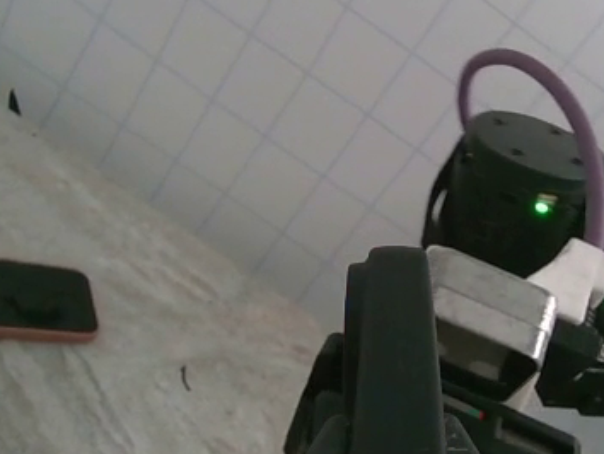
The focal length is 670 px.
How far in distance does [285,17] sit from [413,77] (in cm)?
14.5

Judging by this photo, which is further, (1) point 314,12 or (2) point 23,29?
(2) point 23,29

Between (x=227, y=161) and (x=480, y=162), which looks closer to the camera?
(x=480, y=162)

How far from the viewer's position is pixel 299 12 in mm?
687

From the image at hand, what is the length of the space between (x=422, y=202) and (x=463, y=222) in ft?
1.547

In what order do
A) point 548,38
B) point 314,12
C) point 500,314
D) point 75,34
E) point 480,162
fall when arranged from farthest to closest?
point 75,34 > point 314,12 > point 548,38 > point 480,162 > point 500,314

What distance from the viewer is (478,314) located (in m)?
0.188

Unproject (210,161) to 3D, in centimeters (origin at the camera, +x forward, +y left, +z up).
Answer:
(77.6, 10.1, 7.5)

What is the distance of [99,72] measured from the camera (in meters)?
0.764

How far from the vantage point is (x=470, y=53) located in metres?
0.662

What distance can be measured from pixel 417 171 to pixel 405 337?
0.647m

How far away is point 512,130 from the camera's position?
28.0cm

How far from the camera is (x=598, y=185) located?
260 mm

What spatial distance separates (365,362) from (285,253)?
2.339ft

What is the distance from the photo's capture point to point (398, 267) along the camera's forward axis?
0.106 metres

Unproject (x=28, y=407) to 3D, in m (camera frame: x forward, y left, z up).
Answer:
(0.477, 0.184, -0.122)

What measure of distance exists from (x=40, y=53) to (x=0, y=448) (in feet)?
1.555

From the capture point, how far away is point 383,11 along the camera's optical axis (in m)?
0.666

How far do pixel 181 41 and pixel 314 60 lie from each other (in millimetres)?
144

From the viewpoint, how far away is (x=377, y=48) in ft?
2.238

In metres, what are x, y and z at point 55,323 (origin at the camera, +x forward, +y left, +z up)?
(0.529, 0.184, -0.073)

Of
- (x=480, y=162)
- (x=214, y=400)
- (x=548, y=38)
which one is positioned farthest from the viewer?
(x=548, y=38)

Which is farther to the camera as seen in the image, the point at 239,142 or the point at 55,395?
the point at 239,142
